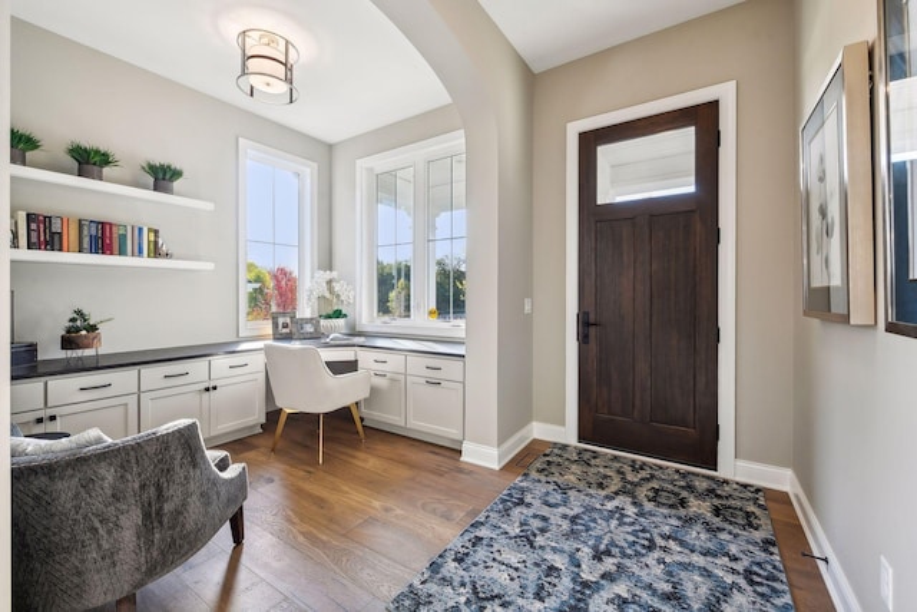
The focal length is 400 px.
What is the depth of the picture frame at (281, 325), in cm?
389.5
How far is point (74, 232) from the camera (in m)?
2.604
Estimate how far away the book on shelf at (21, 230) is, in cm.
237.5
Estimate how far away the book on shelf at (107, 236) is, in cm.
273.8
